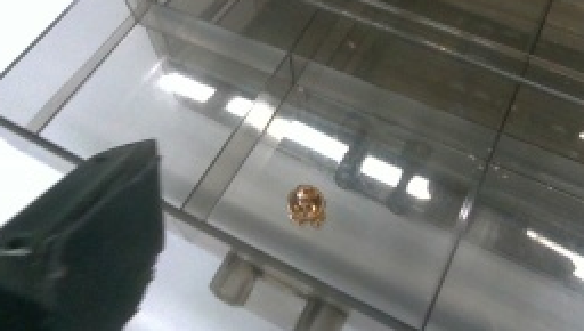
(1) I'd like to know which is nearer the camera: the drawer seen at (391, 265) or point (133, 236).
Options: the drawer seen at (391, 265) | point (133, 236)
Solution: point (133, 236)
